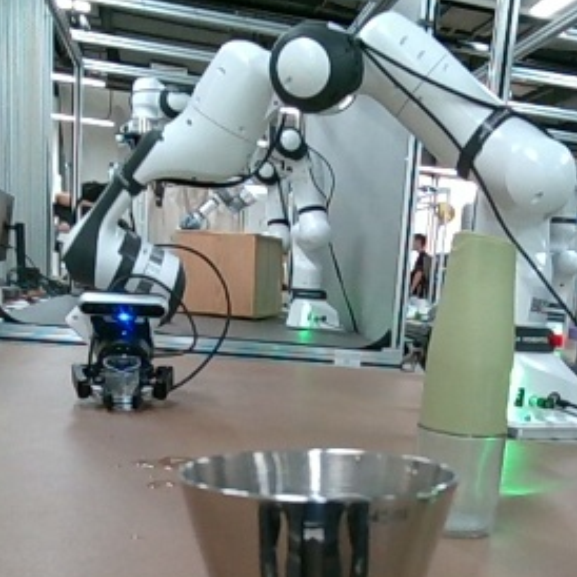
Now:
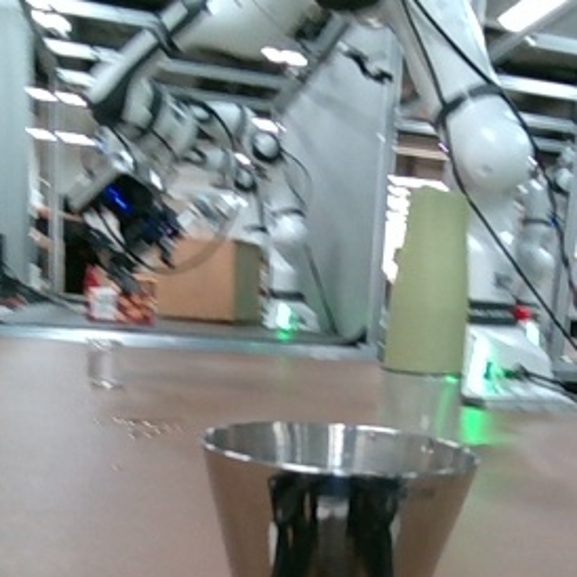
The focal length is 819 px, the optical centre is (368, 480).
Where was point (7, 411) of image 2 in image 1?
[22, 451]
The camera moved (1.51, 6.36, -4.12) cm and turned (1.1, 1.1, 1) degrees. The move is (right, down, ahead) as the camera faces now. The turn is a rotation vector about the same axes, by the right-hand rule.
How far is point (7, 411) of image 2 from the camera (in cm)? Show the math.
In image 1: (22, 451)
Lens distortion: small
Corrected for the turn = (22, 451) rotated by (-1.1, -1.1, -1) degrees = (3, 473)
Parallax in y = 473 - 411 = 62 px
Pixels from centre = 473 - 480 = -7 px
Depth = (focal length * move down - pixels from centre * move ahead) / parallax = (819 * 6.36 - (-7) * (-4.12)) / 62 = (5208.84 - 28.84) / 62 = 5180 / 62 = 83.5 cm
